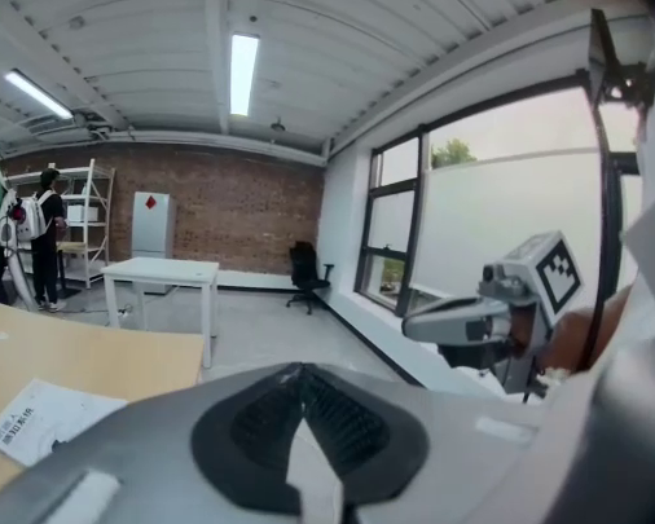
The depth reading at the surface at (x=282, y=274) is 351 centimeters.
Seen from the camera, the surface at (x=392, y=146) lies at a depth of 237 centimeters.
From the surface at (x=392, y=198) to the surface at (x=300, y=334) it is 200 centimeters.
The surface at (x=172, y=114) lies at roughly 202 centimeters from the camera.
